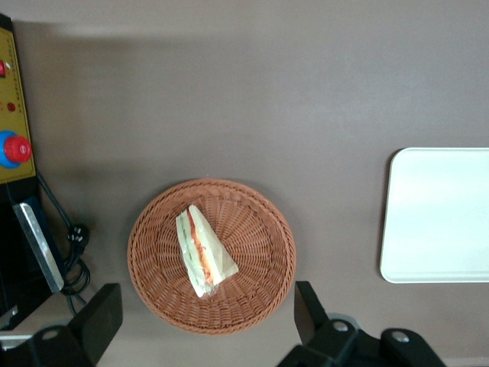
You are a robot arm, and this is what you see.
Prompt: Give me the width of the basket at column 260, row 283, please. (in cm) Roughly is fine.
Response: Approximately 29 cm.

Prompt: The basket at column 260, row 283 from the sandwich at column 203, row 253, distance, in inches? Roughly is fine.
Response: 6 in or so.

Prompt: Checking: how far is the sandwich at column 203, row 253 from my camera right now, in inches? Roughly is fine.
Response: Roughly 18 in.

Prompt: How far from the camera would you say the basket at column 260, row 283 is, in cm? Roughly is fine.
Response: About 57 cm from the camera.

